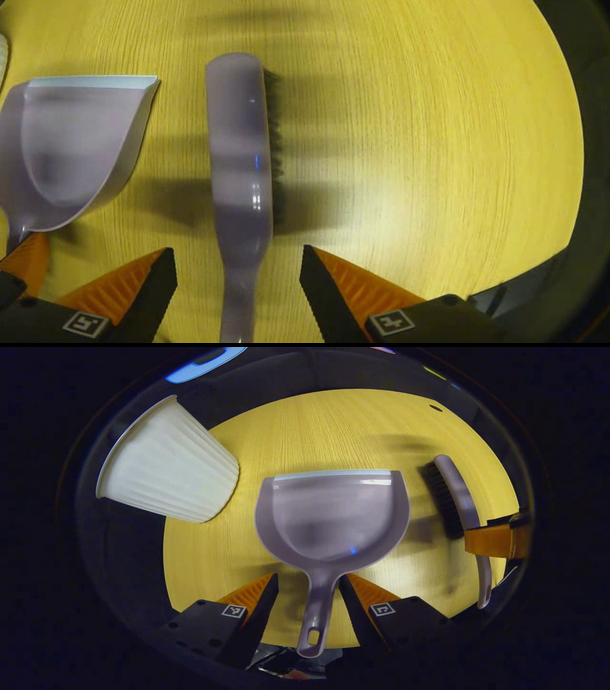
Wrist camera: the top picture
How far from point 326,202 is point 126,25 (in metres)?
0.225

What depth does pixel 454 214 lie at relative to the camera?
0.636 feet

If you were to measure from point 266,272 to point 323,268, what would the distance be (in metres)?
0.075

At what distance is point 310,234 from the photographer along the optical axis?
184 millimetres

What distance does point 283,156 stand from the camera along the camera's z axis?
177 millimetres

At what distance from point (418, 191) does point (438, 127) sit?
0.054 m

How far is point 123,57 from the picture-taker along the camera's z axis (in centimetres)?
15.6

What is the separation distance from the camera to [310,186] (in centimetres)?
18.1

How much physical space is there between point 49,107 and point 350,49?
0.856 feet

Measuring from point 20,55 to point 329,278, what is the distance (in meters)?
0.369

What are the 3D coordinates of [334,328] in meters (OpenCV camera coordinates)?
(0.018, 0.074, 0.095)

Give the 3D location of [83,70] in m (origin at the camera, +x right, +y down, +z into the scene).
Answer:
(-0.180, -0.097, 0.152)

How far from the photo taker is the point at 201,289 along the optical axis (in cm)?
18.1

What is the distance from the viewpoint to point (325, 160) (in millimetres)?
180

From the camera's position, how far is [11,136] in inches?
5.28

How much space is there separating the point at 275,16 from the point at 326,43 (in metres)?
0.044

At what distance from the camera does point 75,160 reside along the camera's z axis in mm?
160

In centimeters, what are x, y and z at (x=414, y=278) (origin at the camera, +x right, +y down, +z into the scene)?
(9.8, 10.1, 19.8)
